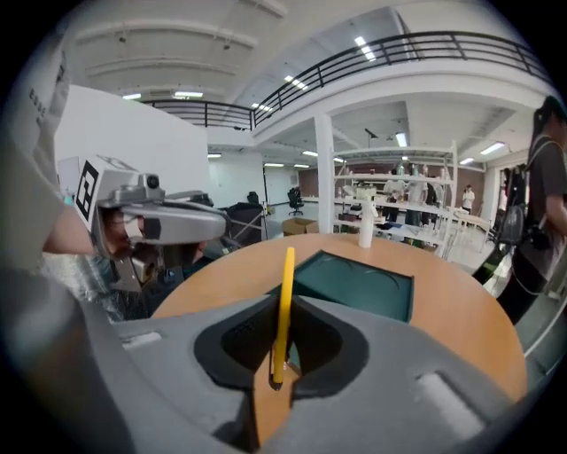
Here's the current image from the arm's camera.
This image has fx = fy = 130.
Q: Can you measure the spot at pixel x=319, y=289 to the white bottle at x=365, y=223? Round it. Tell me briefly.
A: Somewhere around 0.4m.
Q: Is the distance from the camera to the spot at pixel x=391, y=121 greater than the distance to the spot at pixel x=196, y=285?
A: yes
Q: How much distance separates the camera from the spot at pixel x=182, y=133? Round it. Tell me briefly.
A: Close to 1.4m.
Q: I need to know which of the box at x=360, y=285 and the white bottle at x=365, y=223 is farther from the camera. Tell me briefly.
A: Looks like the white bottle.
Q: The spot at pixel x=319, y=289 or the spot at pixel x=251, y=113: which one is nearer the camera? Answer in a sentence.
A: That would be the spot at pixel x=319, y=289.
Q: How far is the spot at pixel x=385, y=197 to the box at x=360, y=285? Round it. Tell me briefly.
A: roughly 2.2m
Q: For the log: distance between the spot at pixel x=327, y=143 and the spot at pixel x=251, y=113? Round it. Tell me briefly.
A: Around 2.9m, point to point.
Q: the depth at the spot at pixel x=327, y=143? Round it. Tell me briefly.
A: About 2.1m from the camera.
